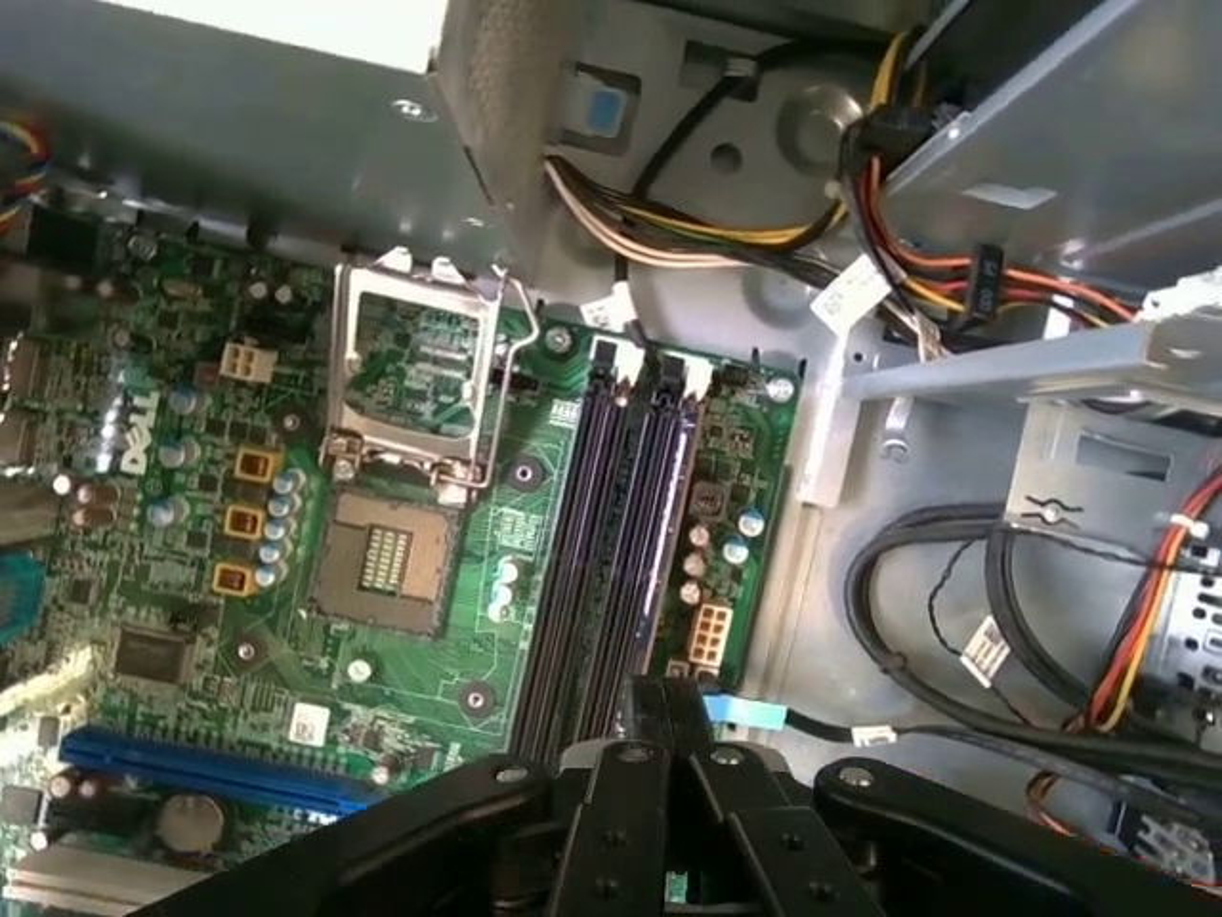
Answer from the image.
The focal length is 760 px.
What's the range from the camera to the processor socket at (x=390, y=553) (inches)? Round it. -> 9 inches
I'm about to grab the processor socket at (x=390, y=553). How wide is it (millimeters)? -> 41 millimeters
